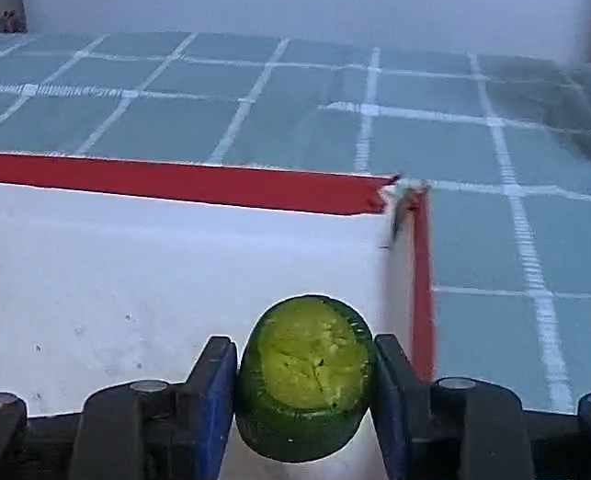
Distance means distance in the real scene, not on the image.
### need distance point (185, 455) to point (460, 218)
28.8 cm

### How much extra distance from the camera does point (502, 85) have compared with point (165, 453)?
45.2 cm

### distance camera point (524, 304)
29.4 cm

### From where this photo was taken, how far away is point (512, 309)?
29.3 cm

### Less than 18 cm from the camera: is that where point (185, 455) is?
yes

